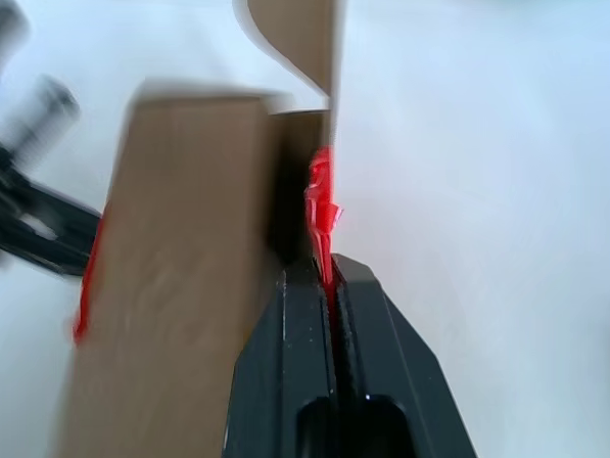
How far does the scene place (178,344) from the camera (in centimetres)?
10.4

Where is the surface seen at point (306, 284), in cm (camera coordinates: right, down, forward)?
(0.0, 1.0, 7.4)

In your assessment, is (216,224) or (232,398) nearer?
(232,398)

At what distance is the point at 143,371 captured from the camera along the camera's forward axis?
105mm

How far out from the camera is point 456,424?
56 mm

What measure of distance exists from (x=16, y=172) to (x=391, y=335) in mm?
178

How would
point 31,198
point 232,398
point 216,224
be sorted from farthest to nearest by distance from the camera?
1. point 31,198
2. point 216,224
3. point 232,398

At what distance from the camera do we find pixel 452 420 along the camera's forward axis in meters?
0.056

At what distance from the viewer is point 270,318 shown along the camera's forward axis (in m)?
0.067

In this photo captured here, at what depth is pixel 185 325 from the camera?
0.345 ft

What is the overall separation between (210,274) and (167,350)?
0.074ft

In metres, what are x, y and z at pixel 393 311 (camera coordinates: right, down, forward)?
(0.015, 0.014, 0.068)

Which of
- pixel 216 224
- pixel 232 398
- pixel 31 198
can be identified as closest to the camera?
pixel 232 398

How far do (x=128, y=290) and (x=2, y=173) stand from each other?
0.327 ft

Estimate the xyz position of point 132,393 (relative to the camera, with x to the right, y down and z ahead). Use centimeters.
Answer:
(-4.5, 4.3, 10.3)

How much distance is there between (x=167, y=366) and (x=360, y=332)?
0.206 feet

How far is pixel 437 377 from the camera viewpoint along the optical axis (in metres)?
0.060

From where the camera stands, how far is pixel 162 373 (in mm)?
103

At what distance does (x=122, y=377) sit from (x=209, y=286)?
0.034 metres

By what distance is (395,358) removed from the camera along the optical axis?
2.38 inches

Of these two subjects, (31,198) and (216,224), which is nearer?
(216,224)
